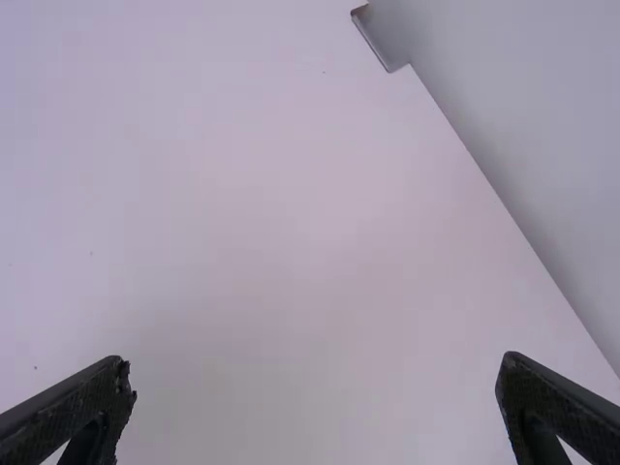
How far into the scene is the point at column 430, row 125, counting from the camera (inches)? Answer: 13.7 in
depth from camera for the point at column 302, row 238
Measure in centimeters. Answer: 27.0 cm
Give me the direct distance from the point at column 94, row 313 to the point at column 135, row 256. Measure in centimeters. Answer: 3.8 cm
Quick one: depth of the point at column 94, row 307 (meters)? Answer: 0.209 m
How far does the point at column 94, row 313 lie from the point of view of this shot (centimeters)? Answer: 20.9 cm
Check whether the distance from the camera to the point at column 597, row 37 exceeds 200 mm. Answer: yes
